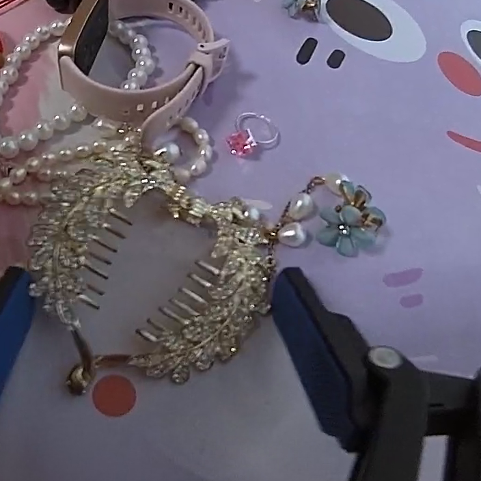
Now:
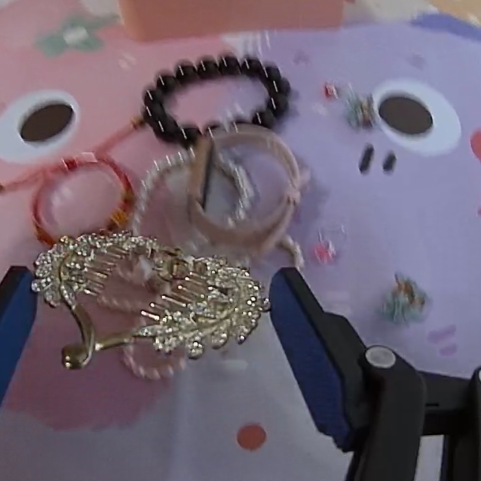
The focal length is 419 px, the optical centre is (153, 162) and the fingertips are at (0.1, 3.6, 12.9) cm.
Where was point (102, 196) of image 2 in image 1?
out of view
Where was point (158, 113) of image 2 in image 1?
out of view
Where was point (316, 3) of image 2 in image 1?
out of view
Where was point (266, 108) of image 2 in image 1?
out of view
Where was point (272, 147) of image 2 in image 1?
[182, 13]
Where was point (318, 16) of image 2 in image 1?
out of view
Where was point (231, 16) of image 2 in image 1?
out of view
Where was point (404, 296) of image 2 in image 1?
[353, 212]
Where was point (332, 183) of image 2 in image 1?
[260, 68]
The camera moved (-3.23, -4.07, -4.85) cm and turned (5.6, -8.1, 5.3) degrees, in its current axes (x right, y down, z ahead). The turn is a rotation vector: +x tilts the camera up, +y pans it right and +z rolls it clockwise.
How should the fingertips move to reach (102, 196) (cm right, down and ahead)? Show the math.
Same point in image 1: out of view, so can't triangulate
Depth ~ 23.9 cm
Right of the camera = (x - centre x) * depth / focal length = (102 - 153) * 23.9 / 419 = -2.9 cm
Down from the camera = (y - centre y) * depth / focal length = (196 - 162) * 23.9 / 419 = 1.9 cm
From the fingertips = (right, down, depth) - fingertips = (-2.9, 1.9, 23.9) - (0.1, 3.6, 12.9) = (-3.0, -1.7, 11.0) cm
If I closed now, would that point be between the fingertips? no
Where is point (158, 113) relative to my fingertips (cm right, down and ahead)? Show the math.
Same point in image 1: out of view, so can't triangulate
Depth ~ 25.8 cm
Right of the camera = (x - centre x) * depth / focal length = (158 - 153) * 25.8 / 419 = 0.3 cm
Down from the camera = (y - centre y) * depth / focal length = (113 - 162) * 25.8 / 419 = -3.0 cm
From the fingertips = (right, down, depth) - fingertips = (0.3, -3.0, 25.8) - (0.1, 3.6, 12.9) = (0.2, -6.6, 12.9) cm
If I closed now, would that point be between the fingertips? no
